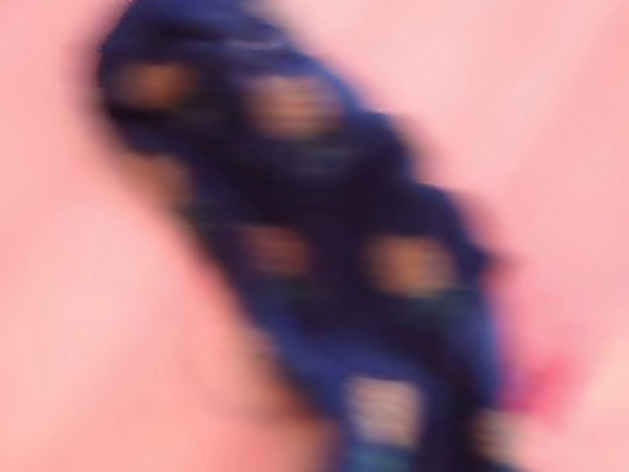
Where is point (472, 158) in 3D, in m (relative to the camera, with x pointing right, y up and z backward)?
(0.045, 0.022, -0.280)

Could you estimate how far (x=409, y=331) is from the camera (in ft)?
0.780

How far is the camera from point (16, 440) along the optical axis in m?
0.248

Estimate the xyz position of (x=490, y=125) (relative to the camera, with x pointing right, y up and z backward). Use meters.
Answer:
(0.050, 0.031, -0.284)

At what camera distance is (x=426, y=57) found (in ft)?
0.951

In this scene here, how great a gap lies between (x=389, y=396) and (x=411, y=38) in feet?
0.374

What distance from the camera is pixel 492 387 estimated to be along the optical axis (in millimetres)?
237

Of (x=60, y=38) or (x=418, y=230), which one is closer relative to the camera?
(x=418, y=230)

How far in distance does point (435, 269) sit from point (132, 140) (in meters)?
0.085

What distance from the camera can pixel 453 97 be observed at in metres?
0.286

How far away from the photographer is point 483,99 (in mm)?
286

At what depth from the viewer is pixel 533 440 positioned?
0.832 ft

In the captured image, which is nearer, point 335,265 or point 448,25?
point 335,265

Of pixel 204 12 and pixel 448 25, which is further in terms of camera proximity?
pixel 448 25

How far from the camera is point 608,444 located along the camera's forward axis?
254 millimetres

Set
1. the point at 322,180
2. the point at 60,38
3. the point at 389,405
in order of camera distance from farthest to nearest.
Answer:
the point at 60,38 > the point at 322,180 > the point at 389,405

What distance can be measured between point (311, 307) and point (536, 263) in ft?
0.225

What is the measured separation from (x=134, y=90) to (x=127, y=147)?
0.015m

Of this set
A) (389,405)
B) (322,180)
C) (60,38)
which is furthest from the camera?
(60,38)

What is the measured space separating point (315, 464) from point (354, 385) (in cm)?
3.4

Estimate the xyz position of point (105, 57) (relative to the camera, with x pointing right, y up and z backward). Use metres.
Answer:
(-0.053, 0.045, -0.260)

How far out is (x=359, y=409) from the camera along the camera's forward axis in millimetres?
224
